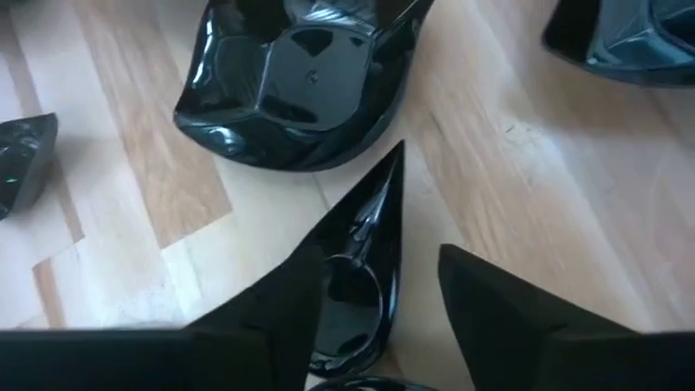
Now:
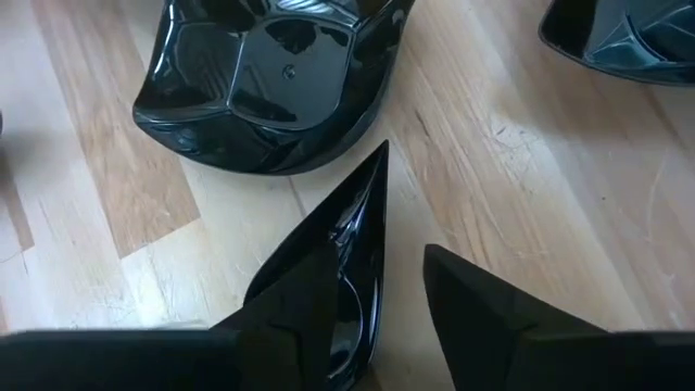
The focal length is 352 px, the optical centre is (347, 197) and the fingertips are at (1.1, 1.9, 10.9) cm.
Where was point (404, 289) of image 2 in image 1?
[420, 278]
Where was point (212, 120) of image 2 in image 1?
[244, 122]
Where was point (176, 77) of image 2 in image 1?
[215, 86]
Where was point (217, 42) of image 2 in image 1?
[251, 54]
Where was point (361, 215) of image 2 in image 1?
[379, 209]
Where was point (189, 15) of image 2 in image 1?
[226, 30]
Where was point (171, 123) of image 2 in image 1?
[207, 126]
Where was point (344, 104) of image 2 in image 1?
[364, 107]
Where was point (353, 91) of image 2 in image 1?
[372, 94]
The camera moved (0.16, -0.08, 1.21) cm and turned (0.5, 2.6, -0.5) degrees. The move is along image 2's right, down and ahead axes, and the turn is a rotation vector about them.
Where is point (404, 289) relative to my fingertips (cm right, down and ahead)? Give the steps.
In image 1: (420, 278)
Lens distortion: small
With the camera's turn undone = (420, 278) rotated by (-0.5, -2.6, 0.5) degrees = (403, 281)
Parallax in y = 281 − 289 = -8 px, too small to triangulate
Depth by eye ≈ 12.7 cm
Right of the camera = (x − centre x) × depth ÷ focal length = (404 − 347) × 12.7 ÷ 352 = 2.1 cm
Down from the camera = (y − centre y) × depth ÷ focal length = (289 − 197) × 12.7 ÷ 352 = 3.3 cm
Offset = (right, down, depth) − fingertips = (2.1, 3.3, 12.7) − (1.1, 1.9, 10.9) = (1.0, 1.4, 1.8) cm
Would closing now pinch that exact spot? no
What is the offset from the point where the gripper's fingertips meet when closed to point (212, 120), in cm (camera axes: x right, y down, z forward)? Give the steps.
In image 1: (244, 122)
Lens distortion: small
With the camera's turn undone = (244, 122) rotated by (-0.5, -2.6, 0.5) degrees = (227, 123)
Parallax in x = 227 − 212 = 15 px
Pixels from centre = 227 − 347 = -120 px
Depth = (focal length × move right − pixels from centre × move ahead) ÷ parallax = (352 × 0.16 − (-120) × 1.21) ÷ 15 = (56.32 − (-145.2)) ÷ 15 = 201.52 ÷ 15 = 13.4 cm
Right of the camera = (x − centre x) × depth ÷ focal length = (212 − 347) × 13.4 ÷ 352 = -5.1 cm
Down from the camera = (y − centre y) × depth ÷ focal length = (120 − 197) × 13.4 ÷ 352 = -2.9 cm
Offset = (right, down, depth) − fingertips = (-5.1, -2.9, 13.4) − (1.1, 1.9, 10.9) = (-6.2, -4.8, 2.5) cm
Would closing now pinch that exact spot? no
